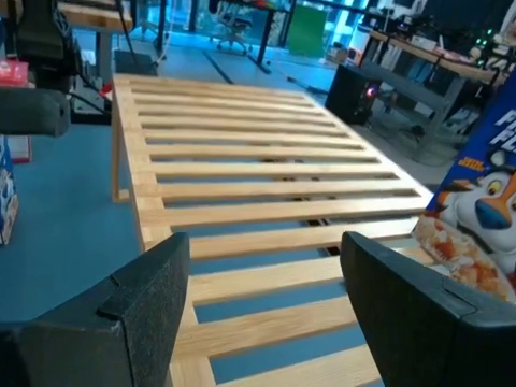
fingertips to the slats seen at column 254, row 151 ... 0.200 m
